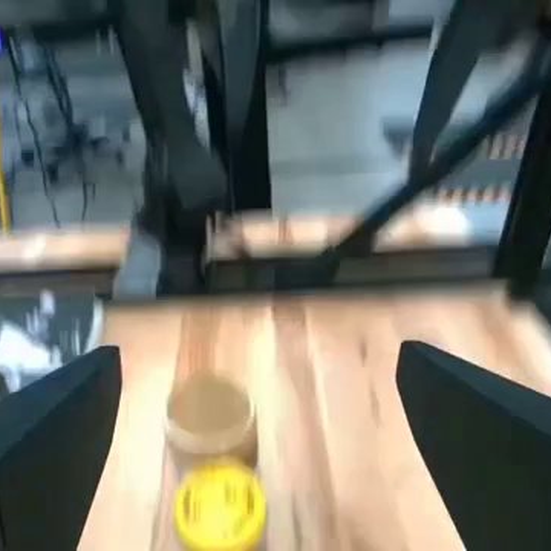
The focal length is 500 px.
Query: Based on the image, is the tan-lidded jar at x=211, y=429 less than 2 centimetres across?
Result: no
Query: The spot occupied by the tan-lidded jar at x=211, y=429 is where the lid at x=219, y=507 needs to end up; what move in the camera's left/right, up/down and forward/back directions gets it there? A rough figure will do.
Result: left: 0 centimetres, up: 3 centimetres, forward: 4 centimetres
